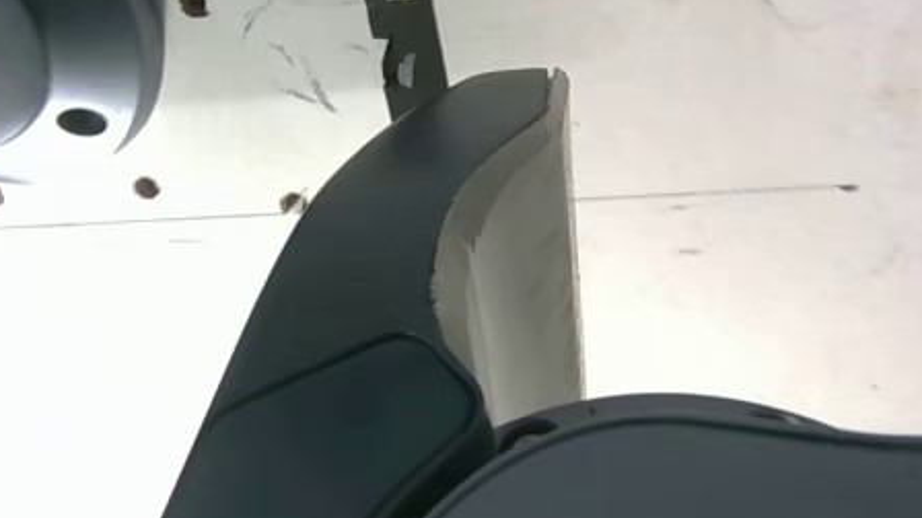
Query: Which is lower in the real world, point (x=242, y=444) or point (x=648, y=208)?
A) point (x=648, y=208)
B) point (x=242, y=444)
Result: A
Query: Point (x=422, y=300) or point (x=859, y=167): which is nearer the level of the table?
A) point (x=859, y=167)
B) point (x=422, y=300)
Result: A
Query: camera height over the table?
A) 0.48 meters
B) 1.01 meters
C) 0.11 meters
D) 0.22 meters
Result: D
